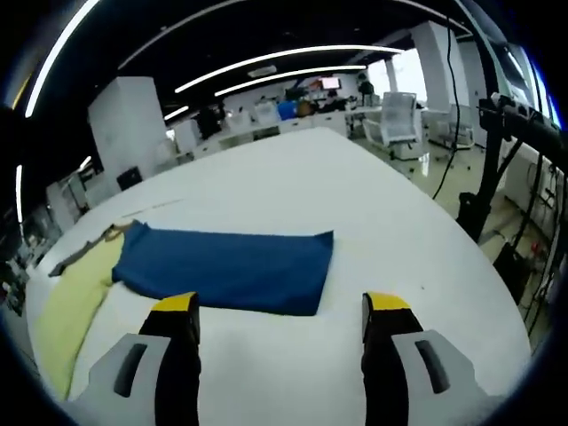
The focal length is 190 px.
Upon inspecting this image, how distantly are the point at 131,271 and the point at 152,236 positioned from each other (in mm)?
96

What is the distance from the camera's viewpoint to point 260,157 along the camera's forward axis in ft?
1.86

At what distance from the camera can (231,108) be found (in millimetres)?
6088

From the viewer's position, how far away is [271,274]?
15.8 cm

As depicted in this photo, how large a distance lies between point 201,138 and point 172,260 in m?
2.73

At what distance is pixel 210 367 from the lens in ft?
0.29

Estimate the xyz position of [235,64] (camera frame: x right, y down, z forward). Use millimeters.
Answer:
(-1149, -3855, 3627)

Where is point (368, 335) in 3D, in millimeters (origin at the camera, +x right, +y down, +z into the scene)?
(41, 56, 66)

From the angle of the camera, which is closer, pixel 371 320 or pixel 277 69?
pixel 371 320

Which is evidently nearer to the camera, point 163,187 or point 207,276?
point 207,276

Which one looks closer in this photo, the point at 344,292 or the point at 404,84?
the point at 344,292

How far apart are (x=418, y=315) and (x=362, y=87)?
4.70 metres

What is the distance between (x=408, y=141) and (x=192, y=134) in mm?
2615

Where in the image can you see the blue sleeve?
(226, 266)

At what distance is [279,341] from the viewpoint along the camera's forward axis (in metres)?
0.10

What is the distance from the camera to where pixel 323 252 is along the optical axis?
0.17 meters

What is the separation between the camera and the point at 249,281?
157 mm

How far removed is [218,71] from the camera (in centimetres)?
370.9
